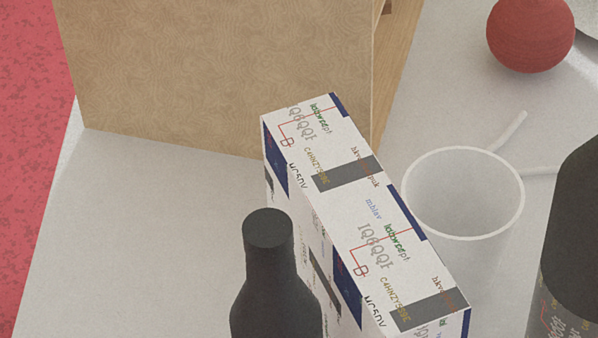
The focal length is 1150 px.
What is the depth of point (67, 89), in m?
2.011
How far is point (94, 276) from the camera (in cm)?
93.8
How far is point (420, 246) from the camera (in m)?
0.750
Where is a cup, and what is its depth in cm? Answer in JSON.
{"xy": [465, 209], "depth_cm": 92.0}
